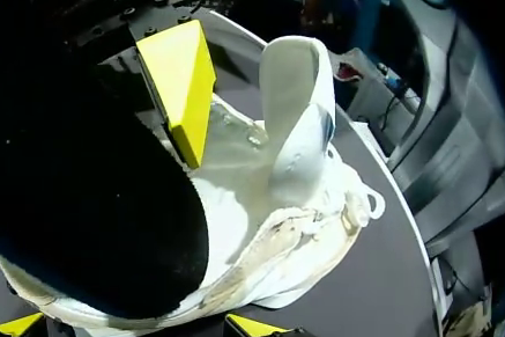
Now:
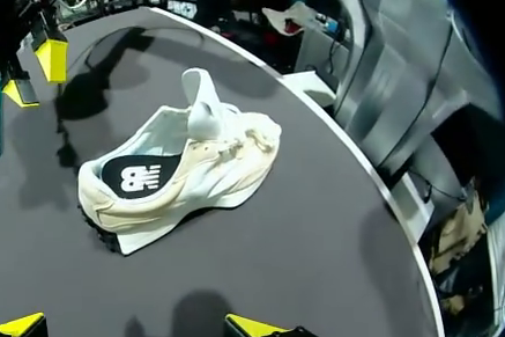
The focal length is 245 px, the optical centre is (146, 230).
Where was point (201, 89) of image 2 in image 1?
[327, 85]
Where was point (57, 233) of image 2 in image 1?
out of view
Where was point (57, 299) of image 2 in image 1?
out of view
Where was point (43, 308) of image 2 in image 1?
out of view
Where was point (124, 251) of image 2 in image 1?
out of view
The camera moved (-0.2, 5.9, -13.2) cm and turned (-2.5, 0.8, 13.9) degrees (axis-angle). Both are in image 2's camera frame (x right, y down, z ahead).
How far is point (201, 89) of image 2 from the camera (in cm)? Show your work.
Same point in image 1: (327, 85)
Lens distortion: too large to triangulate
Depth ≈ 18.5 cm
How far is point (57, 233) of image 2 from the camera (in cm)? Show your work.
Same point in image 1: out of view, so can't triangulate
Depth ≈ 32.9 cm
